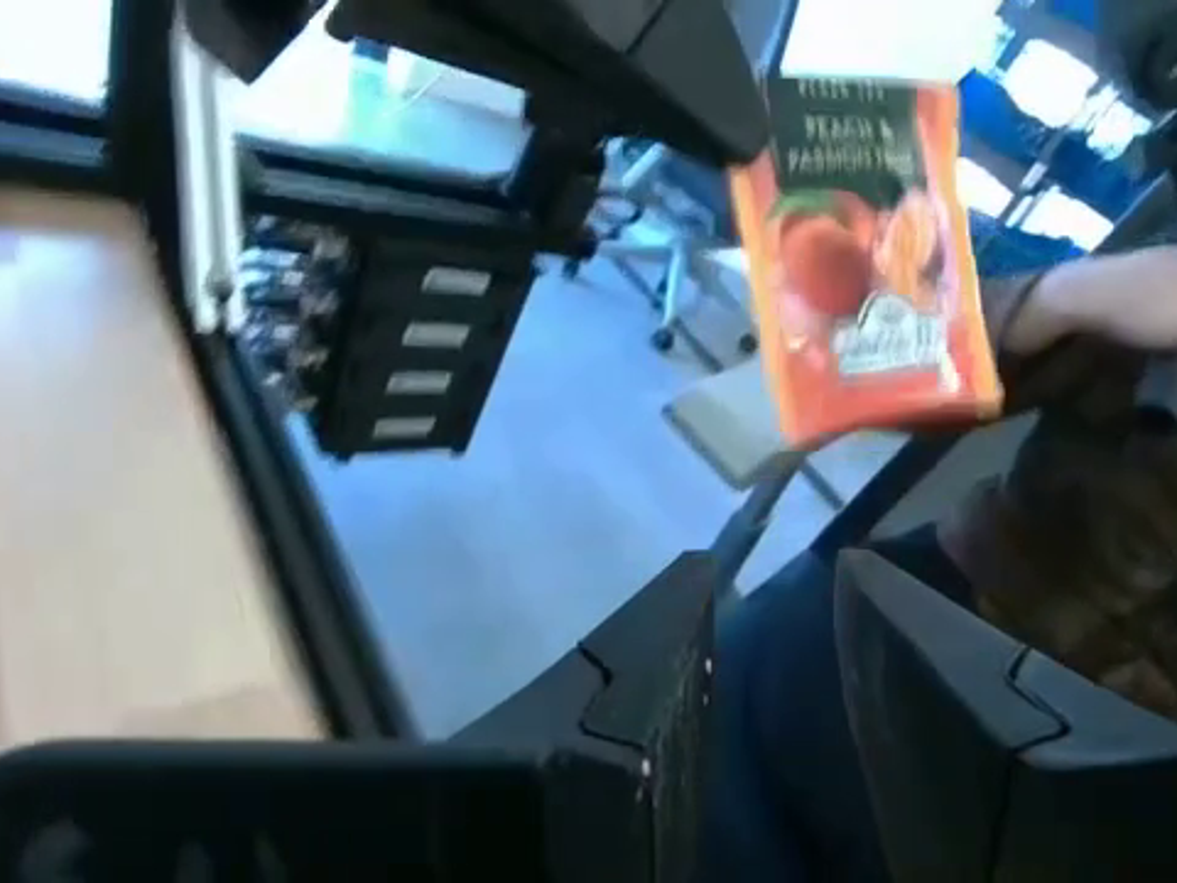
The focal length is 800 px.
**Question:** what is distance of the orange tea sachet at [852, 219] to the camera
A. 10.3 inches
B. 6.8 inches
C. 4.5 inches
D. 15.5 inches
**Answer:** B

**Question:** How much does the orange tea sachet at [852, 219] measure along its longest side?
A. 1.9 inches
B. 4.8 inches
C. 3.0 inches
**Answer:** C

